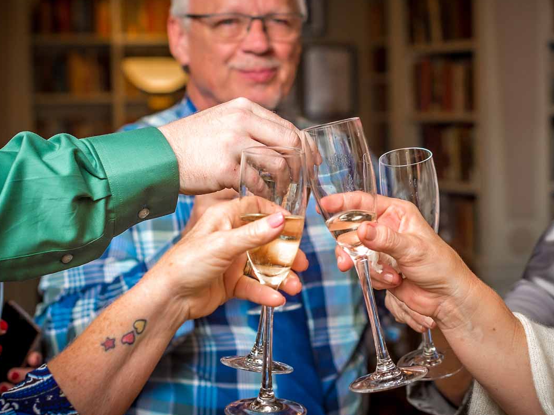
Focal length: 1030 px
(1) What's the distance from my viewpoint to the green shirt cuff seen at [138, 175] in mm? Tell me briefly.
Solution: 1009 mm, roughly.
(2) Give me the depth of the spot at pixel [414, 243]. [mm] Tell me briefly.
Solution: 964 mm from the camera.
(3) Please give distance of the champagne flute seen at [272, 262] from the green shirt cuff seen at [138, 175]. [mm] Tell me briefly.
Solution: Looks like 175 mm.
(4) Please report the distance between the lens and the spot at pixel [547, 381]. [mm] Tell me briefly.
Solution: Its depth is about 1029 mm.
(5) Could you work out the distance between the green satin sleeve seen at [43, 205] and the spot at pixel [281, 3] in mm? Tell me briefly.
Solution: Best guess: 674 mm.
